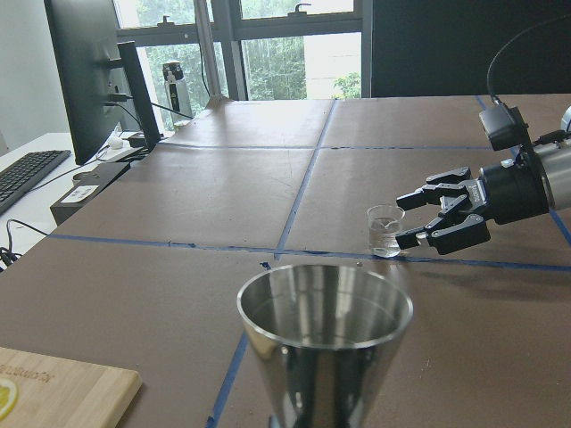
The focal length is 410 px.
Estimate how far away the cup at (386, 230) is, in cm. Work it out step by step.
Real size ≈ 4.2 cm
Edge pixels: (368, 230), (401, 230)
Apparent size = 401 - 368 = 33 px
Depth = focal length * real size / apparent size = 410 * 4.2 / 33 = 52.2 cm
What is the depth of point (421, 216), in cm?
65.5
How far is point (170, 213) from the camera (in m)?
0.73
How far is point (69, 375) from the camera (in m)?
0.41
